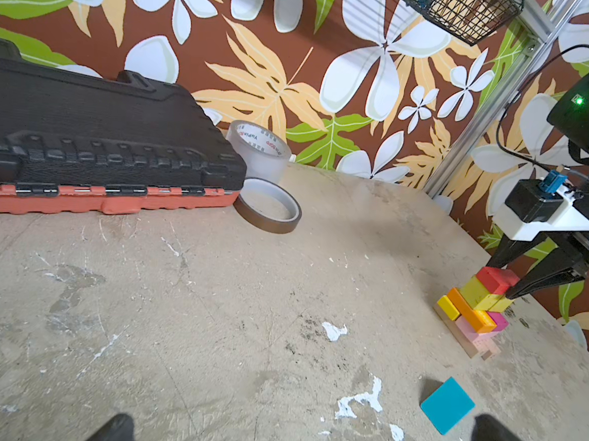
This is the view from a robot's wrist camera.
Edge to edge, the teal block @ (x=447, y=405) spans 0.04m.
Of the red block @ (x=498, y=279) and the teal block @ (x=447, y=405), nearest the camera position is the teal block.
Measured point to point, the yellow block @ (x=444, y=302) and the teal block @ (x=447, y=405) are 0.15m apart.
